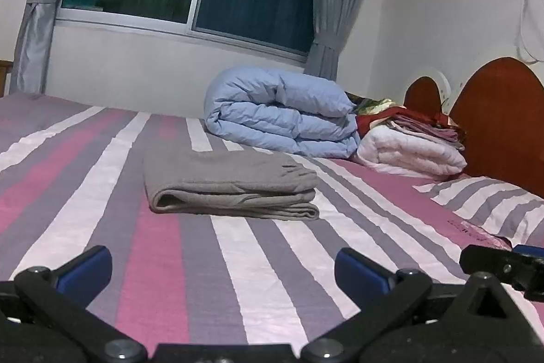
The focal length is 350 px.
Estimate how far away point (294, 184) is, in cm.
56.1
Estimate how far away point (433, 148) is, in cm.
115.5
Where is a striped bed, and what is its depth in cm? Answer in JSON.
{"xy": [16, 206], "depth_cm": 37.8}
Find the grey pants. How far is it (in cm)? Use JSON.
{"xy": [231, 185], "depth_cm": 50.2}
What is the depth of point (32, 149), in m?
0.622
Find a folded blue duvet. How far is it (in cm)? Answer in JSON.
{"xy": [284, 118], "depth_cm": 112.7}
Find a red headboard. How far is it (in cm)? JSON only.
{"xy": [505, 128], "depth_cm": 99.9}
